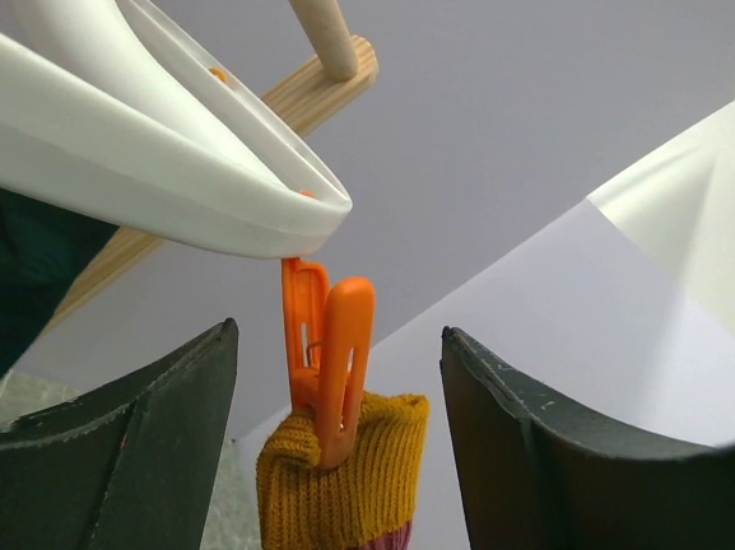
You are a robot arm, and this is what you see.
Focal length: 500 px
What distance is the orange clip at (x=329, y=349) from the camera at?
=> 127 mm
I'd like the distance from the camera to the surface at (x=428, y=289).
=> 980 mm
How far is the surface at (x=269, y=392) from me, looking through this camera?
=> 990 mm
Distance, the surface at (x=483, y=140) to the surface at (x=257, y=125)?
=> 596 mm
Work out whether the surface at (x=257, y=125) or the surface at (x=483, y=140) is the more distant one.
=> the surface at (x=483, y=140)
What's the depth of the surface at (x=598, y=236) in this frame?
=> 957 mm
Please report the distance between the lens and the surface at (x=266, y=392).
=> 985 mm
